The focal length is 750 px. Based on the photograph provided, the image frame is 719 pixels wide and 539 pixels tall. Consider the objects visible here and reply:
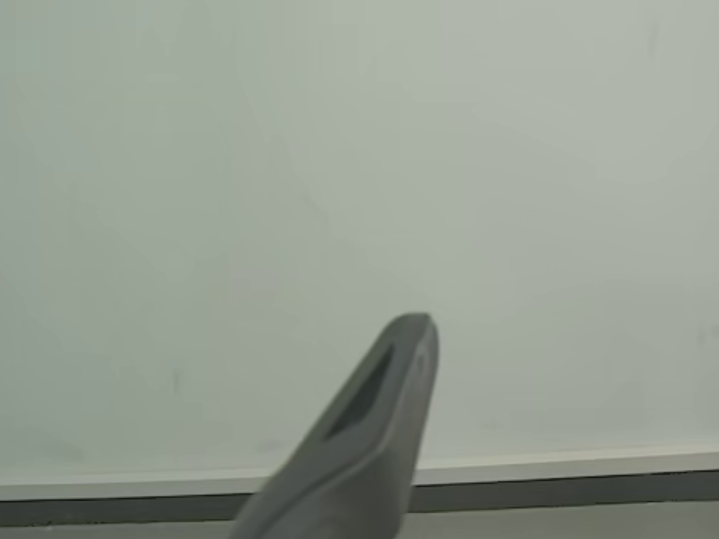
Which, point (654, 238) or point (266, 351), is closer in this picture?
point (654, 238)

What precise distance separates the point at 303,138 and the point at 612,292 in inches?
12.21

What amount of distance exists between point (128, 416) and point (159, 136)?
0.34 meters

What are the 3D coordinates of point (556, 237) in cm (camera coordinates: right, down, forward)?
(17.3, -3.0, 66.0)

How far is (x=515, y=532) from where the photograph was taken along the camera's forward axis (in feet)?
2.55

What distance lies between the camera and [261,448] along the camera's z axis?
882mm

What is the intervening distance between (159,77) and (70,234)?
0.659 feet

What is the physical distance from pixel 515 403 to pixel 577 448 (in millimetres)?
83

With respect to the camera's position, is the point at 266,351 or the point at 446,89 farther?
the point at 266,351

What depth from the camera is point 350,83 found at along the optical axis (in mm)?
670

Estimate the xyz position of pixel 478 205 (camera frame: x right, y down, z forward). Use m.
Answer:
(0.104, -0.058, 0.675)

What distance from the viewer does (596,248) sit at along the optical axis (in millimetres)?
650

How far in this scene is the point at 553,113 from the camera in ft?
2.02

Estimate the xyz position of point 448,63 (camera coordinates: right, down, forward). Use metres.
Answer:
(0.072, -0.172, 0.632)

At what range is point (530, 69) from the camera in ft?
2.00

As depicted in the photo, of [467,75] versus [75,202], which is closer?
[467,75]

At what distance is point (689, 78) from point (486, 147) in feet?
0.60

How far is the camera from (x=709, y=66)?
553mm

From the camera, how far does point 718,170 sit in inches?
22.93

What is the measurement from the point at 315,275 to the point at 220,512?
0.34 metres

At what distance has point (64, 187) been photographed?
814 millimetres
